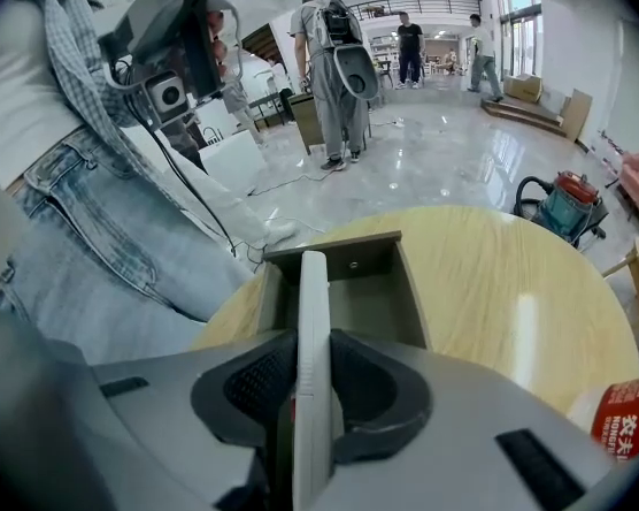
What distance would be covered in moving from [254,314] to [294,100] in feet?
7.931

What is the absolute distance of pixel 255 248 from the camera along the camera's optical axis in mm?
1422

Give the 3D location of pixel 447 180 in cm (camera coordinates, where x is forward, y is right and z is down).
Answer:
(129.6, 114.3, -65.5)

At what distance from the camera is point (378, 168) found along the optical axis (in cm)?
163.4

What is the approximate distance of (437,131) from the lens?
186.2 centimetres

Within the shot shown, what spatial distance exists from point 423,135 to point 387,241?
2.689m

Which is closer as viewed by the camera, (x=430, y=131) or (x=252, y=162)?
(x=430, y=131)

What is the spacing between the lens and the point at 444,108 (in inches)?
94.26

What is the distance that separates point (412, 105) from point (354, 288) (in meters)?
4.566

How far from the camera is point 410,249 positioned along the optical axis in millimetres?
176

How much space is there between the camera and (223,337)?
0.547 feet

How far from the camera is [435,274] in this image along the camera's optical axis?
0.505ft

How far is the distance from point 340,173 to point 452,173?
1.106 metres

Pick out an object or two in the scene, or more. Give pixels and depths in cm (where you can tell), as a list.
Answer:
- floor (291, 168): 215.0 cm
- round wooden table (521, 294)
- vacuum cleaner (572, 200)
- white remote control (312, 337)
- open brown container (406, 294): 12.3 cm

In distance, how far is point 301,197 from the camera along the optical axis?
1.693 meters

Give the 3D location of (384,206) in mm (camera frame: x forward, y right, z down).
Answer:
(1320, 516, -383)

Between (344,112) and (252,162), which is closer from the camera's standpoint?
(344,112)

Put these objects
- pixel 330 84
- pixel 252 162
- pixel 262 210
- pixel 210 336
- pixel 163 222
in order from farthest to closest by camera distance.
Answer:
pixel 252 162, pixel 262 210, pixel 330 84, pixel 163 222, pixel 210 336
